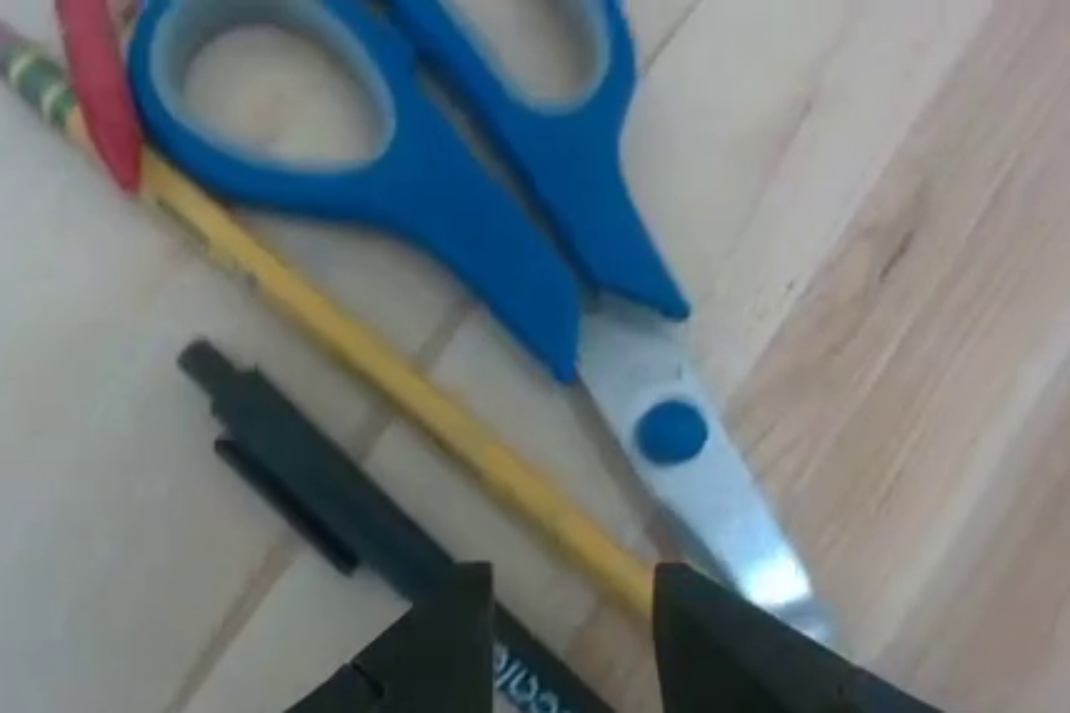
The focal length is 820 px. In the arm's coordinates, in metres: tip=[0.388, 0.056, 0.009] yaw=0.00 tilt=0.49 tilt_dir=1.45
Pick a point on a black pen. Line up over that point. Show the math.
Black pen: pixel (303, 474)
Going straight down, the gripper lands at: (555, 590)
Gap right in the image ≈ -0.040 m
Gap up in the image ≈ 0.018 m
Image right, in the arm's axes = (cos(yaw), sin(yaw)) = (cos(0.00), sin(0.00)) = (1.000, 0.000)
Image up, in the arm's axes = (-sin(yaw), cos(yaw)) = (0.000, 1.000)
Move = gap right · image right + gap up · image up = -0.040 · (1.000, 0.000) + 0.018 · (0.000, 1.000) = (-0.040, 0.018) m
Target = tip + move = (0.388, 0.056) + (-0.040, 0.018) = (0.348, 0.074) m
Distance to move = √((-0.040)² + 0.018²) = 0.044 m
Lined up to begin with (within 0.02 m)? 0.044 ≥ 0.02, so no
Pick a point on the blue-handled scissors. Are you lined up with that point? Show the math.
Blue-handled scissors: pixel (421, 191)
Going straight down, the gripper lands at: (555, 590)
Gap right in the image ≈ -0.023 m
Gap up in the image ≈ 0.062 m
Image right, in the arm's axes = (cos(yaw), sin(yaw)) = (cos(0.00), sin(0.00)) = (1.000, 0.000)
Image up, in the arm's axes = (-sin(yaw), cos(yaw)) = (0.000, 1.000)
Move = gap right · image right + gap up · image up = -0.023 · (1.000, 0.000) + 0.062 · (0.000, 1.000) = (-0.023, 0.062) m
Target = tip + move = (0.388, 0.056) + (-0.023, 0.062) = (0.365, 0.118) m
Distance to move = √((-0.023)² + 0.062²) = 0.066 m
Lined up (within 0.02 m)? 0.066 ≥ 0.02, so no
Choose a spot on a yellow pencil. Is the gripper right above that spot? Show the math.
Yellow pencil: pixel (36, 76)
Going straight down, the gripper lands at: (555, 590)
Gap right in the image ≈ -0.085 m
Gap up in the image ≈ 0.082 m
Image right, in the arm's axes = (cos(yaw), sin(yaw)) = (cos(0.00), sin(0.00)) = (1.000, 0.000)
Image up, in the arm's axes = (-sin(yaw), cos(yaw)) = (0.000, 1.000)
Move = gap right · image right + gap up · image up = -0.085 · (1.000, 0.000) + 0.082 · (0.000, 1.000) = (-0.085, 0.082) m
Target = tip + move = (0.388, 0.056) + (-0.085, 0.082) = (0.303, 0.138) m
Distance to move = √((-0.085)² + 0.082²) = 0.118 m
Lined up (within 0.02 m)? 0.118 ≥ 0.02, so no
